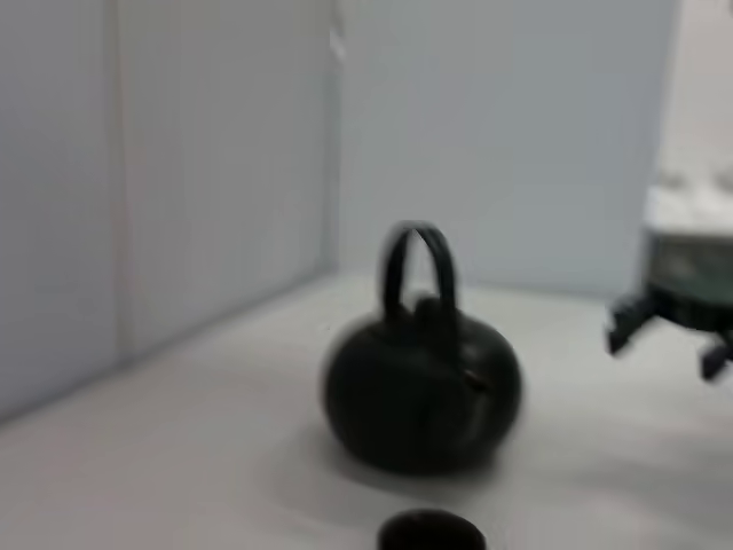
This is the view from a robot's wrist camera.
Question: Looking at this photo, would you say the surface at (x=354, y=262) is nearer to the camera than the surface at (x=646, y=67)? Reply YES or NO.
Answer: NO

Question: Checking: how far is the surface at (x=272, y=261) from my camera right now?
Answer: It's 84.6 cm away.

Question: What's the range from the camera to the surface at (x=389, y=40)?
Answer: It's about 87.0 cm away.

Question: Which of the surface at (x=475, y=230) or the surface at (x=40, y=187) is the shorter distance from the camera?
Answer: The surface at (x=40, y=187) is nearer the lens.

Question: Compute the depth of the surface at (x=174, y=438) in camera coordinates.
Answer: Roughly 49.1 cm from the viewpoint.

